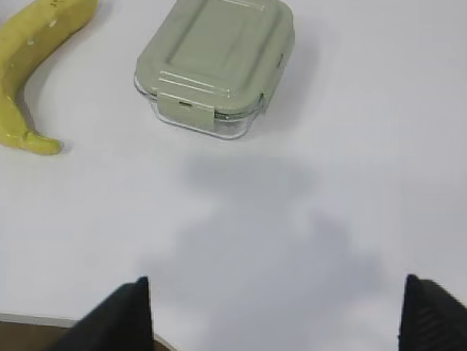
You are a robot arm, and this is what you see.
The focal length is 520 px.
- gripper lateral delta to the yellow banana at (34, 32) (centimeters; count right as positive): -20
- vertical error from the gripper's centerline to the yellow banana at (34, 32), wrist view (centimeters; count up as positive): 2
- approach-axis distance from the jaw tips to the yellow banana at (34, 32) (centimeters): 37
